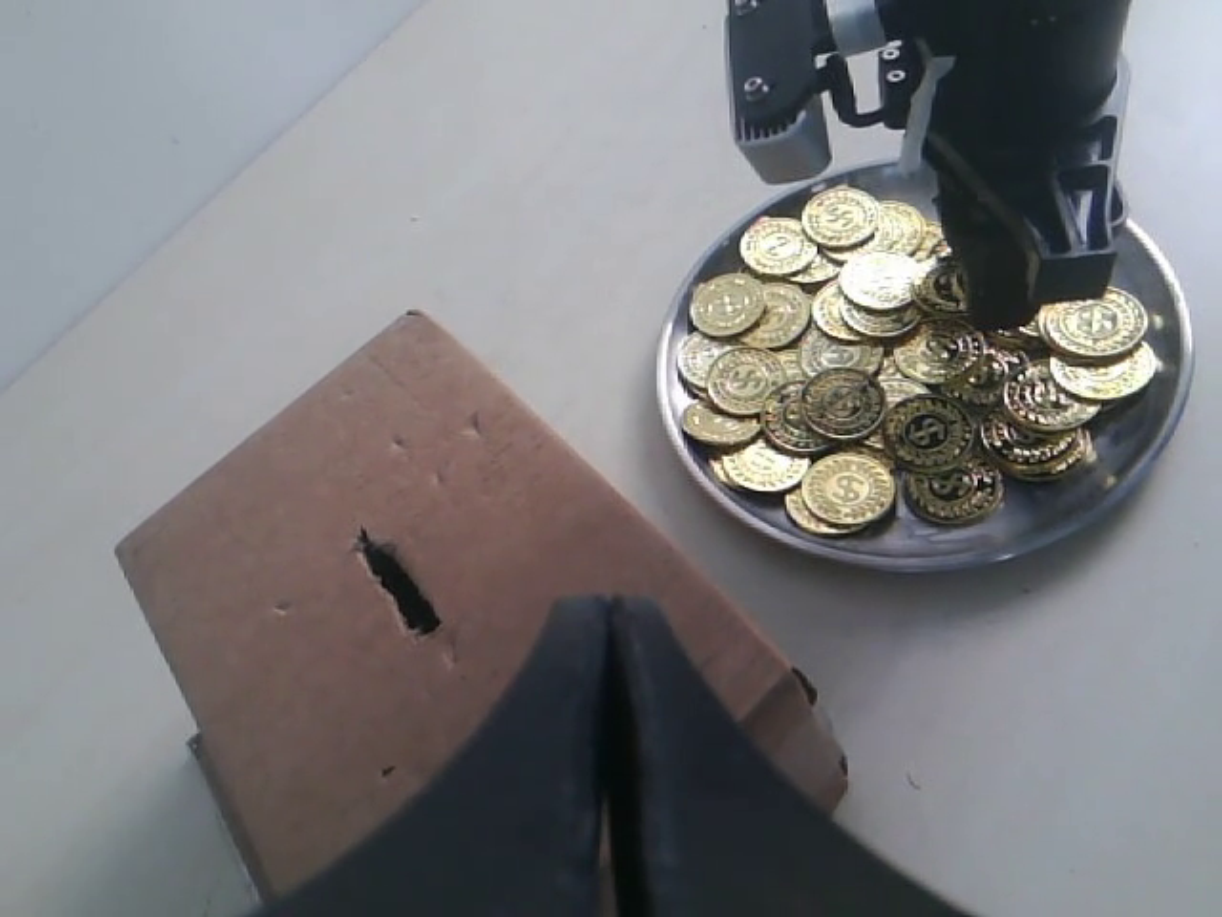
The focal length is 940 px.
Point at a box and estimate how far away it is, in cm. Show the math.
Pixel: (333, 686)
Opposite edges: (245, 856), (655, 531)
Span in pixels = sqrt((655 - 245)^2 + (856 - 531)^2) = 523 px
Actual span ≈ 13.7 cm
Depth = focal length * actual span / span in pixels = 940 * 13.7 / 523 = 24.6 cm
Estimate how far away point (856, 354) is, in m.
0.391
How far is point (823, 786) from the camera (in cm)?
28.5
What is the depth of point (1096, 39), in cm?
26.1
